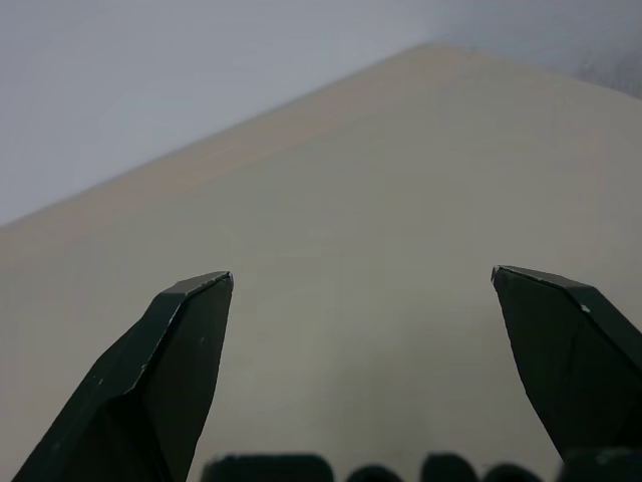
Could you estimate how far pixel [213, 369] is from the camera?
0.085 meters

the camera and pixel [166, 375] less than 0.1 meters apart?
yes

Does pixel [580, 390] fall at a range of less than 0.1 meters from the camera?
yes

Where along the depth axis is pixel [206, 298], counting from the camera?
0.082 meters

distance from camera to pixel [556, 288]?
0.076 meters

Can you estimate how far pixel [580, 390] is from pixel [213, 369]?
0.071 meters

